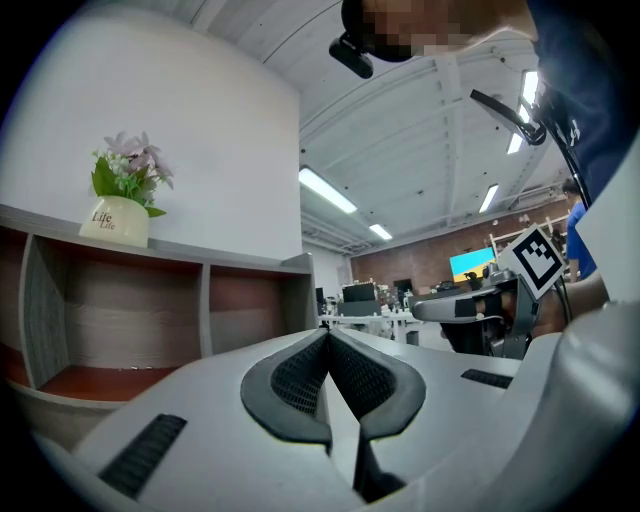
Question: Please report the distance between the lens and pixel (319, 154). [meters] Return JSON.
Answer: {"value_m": 1.78}

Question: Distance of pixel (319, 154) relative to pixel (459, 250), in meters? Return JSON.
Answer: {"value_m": 4.61}

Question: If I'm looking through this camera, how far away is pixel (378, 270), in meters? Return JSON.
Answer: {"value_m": 4.51}

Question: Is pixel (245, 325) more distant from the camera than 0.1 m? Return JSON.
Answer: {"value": true}

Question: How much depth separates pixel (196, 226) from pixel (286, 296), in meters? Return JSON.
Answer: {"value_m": 0.13}

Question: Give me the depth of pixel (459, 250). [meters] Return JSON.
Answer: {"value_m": 3.58}

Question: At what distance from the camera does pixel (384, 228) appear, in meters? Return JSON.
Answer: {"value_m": 3.68}

